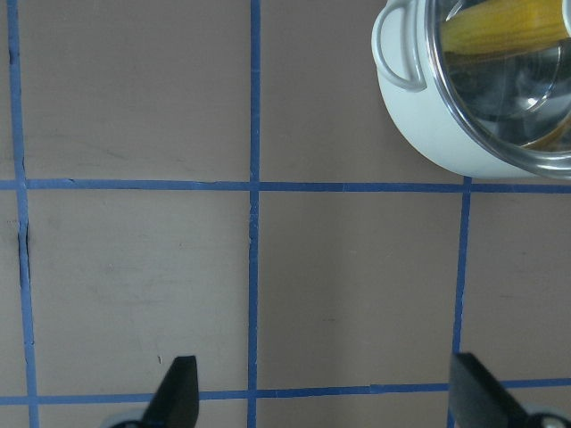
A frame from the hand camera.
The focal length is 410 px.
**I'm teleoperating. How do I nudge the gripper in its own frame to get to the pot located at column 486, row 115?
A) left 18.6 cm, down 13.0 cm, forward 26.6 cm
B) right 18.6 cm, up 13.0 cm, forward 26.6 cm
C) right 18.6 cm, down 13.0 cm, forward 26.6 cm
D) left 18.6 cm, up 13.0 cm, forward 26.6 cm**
B

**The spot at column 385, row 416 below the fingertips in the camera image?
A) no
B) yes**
B

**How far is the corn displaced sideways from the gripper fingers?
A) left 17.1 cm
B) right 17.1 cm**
B

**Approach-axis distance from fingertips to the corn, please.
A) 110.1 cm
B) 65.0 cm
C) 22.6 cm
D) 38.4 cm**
C

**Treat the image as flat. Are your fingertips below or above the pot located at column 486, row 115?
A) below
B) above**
A

